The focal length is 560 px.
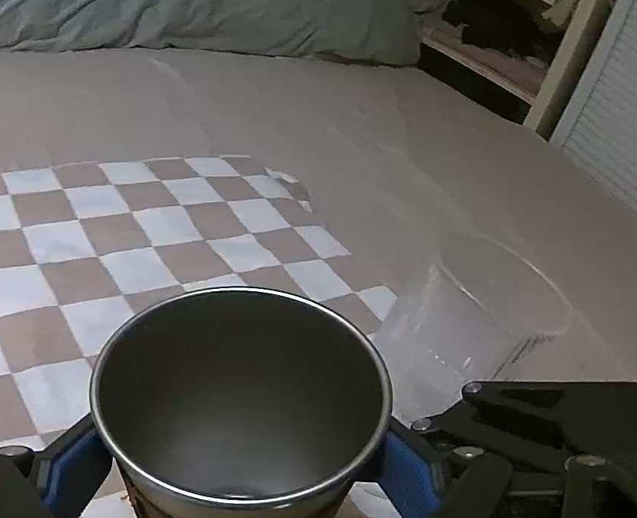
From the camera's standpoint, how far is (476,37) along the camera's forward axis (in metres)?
1.525

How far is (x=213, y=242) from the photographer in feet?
1.260

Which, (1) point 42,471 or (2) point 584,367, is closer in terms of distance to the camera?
(1) point 42,471

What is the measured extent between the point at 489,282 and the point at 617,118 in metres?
1.224

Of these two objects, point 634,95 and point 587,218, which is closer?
point 587,218

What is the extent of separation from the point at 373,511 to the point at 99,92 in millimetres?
686

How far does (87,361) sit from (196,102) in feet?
2.031

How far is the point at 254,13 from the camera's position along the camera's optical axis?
109.0 centimetres

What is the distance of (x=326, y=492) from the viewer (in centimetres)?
11.5

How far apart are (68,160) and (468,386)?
504 mm

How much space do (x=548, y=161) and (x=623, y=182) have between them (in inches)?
9.69

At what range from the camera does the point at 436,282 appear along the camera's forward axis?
21.6cm

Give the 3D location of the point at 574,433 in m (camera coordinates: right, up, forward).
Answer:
(0.084, -0.053, 0.160)

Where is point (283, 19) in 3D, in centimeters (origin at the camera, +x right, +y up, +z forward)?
(-6.4, 52.2, 113.8)

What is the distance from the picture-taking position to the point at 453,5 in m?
1.602

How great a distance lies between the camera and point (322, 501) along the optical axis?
0.117 metres

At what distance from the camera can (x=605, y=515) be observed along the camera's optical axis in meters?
0.085

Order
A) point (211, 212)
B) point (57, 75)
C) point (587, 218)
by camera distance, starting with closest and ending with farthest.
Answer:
point (211, 212) < point (57, 75) < point (587, 218)

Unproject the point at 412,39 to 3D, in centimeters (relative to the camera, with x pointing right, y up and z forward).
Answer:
(27.2, 60.4, 144.8)

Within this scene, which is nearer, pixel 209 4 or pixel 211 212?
pixel 211 212

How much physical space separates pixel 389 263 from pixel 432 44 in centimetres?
113.0

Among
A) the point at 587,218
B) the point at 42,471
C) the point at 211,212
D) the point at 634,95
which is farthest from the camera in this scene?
the point at 634,95

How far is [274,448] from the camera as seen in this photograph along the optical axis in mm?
155
